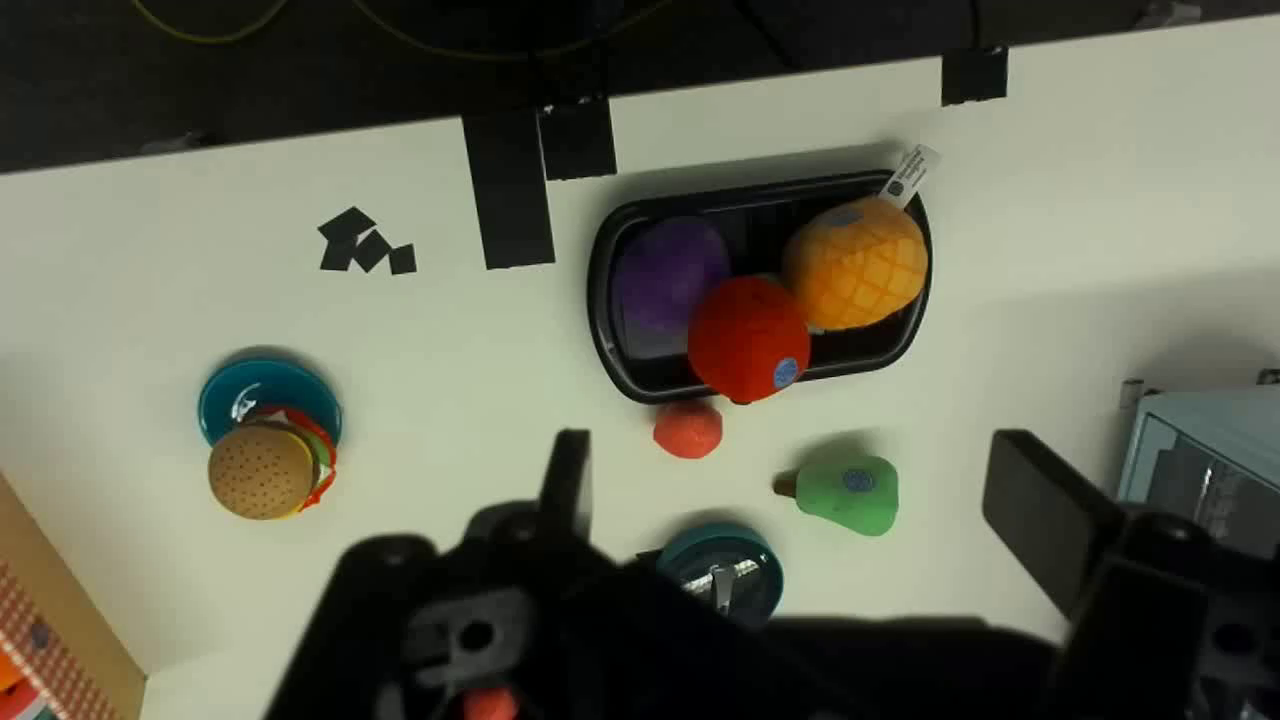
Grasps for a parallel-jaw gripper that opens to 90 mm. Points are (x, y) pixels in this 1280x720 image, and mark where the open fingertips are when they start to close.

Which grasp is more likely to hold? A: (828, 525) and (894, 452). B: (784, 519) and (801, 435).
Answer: A

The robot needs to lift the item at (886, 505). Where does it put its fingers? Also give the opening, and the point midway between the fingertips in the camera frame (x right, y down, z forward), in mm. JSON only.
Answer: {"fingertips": [[836, 528], [869, 445]], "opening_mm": 81, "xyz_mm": [175, 105, 608]}

